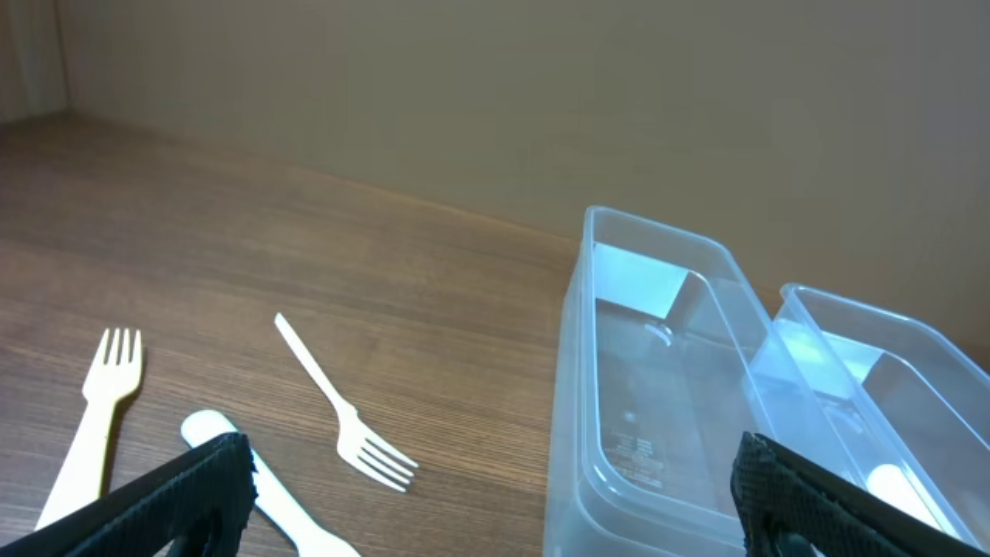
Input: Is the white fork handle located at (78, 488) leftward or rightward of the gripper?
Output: left
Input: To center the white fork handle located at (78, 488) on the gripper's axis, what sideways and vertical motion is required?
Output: left 0.193 metres, down 0.116 metres
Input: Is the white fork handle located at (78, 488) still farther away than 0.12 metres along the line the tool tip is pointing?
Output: no
